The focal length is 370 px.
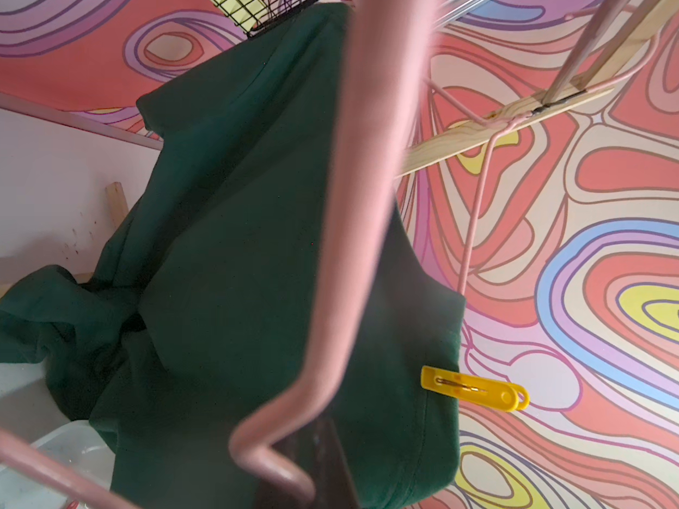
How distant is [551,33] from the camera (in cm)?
60.4

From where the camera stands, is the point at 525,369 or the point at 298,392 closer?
the point at 298,392

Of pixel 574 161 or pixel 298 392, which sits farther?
pixel 574 161

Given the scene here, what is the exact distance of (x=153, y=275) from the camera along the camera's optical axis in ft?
1.433

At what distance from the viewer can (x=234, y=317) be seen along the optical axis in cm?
32.3

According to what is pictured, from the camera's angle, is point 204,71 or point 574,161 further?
point 574,161

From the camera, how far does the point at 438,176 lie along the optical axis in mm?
662

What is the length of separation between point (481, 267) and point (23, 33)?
705 millimetres

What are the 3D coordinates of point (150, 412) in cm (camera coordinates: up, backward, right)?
(-13.6, -32.8, -17.5)

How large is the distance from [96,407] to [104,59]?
1.391 ft

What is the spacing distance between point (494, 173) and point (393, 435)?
493 mm

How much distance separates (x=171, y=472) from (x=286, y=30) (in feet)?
1.313

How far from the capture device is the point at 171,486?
0.270 meters

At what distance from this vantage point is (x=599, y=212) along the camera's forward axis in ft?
1.888

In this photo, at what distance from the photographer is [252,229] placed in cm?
34.1

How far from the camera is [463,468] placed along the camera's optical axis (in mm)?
658

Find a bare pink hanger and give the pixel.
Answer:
(367,135)

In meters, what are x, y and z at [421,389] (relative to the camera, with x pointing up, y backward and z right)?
(-0.080, -0.246, 0.050)
